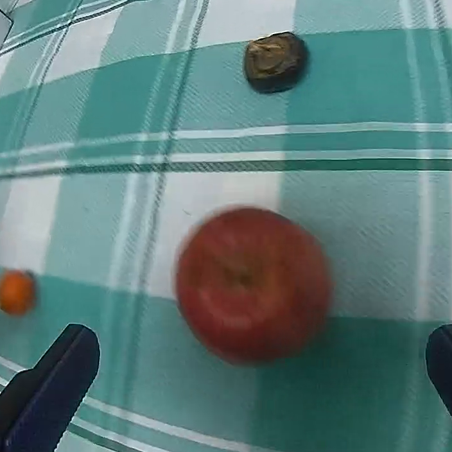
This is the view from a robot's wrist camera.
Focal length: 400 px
A laser rangefinder at the camera fires one pulse that strikes both the red apple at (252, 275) and the small orange at (17, 289). Does the reflection off the red apple come back earlier?
Answer:
Yes.
Suppose the red apple and the small orange at (17, 289) traded containers that were each made to measure. Which would end up with spare room, the small orange at (17, 289) or the red apple?
Answer:
The small orange.
Moving the small orange at (17, 289) the least distance sideways to touch a side border, which border, left or right, would it touch?
Answer:
Left.
If a detector's box slid from the small orange at (17, 289) onto the red apple by mistake, did it slide right or left?
Answer:
Right.
If depth keying removed only the more distant of the small orange at (17, 289) and the red apple, would the red apple stay in the picture?
Answer:
Yes.
